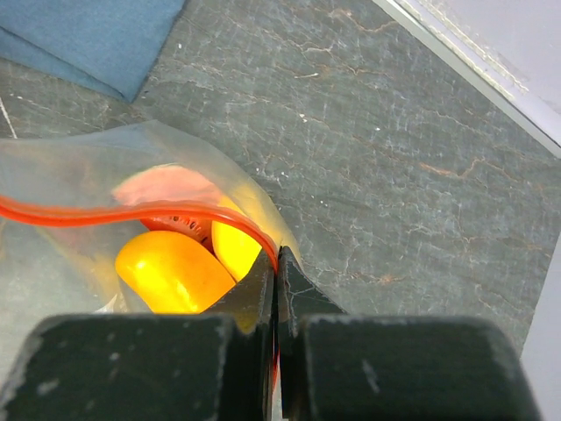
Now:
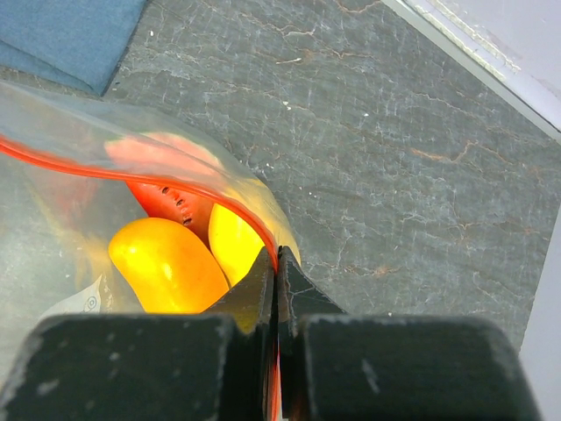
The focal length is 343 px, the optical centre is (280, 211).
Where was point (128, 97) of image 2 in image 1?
[155, 105]
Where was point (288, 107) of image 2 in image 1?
[304, 119]
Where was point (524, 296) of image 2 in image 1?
[524, 309]
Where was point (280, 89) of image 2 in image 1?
[297, 102]
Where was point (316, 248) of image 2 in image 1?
[325, 255]
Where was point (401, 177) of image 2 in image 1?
[408, 190]
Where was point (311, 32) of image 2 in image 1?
[329, 49]
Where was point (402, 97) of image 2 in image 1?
[413, 113]
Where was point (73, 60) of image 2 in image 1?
[107, 70]
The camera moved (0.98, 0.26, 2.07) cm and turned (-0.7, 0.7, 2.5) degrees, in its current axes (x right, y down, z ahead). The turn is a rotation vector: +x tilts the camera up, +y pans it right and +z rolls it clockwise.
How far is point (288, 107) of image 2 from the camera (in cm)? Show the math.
In image 1: (304, 119)
Lens distortion: small
Without the rotation = (304, 119) rotated by (0.7, -0.7, -2.5) degrees = (296, 114)
Shift in x = 296 - 288 = 8 px, too small to triangulate
Estimated depth ≈ 40.6 cm
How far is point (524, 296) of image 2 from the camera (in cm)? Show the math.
In image 1: (524, 309)
Lens distortion: small
Without the rotation = (524, 309) rotated by (0.7, -0.7, -2.5) degrees = (521, 293)
Shift in x = 521 - 524 = -3 px, too small to triangulate
Estimated depth ≈ 50.7 cm
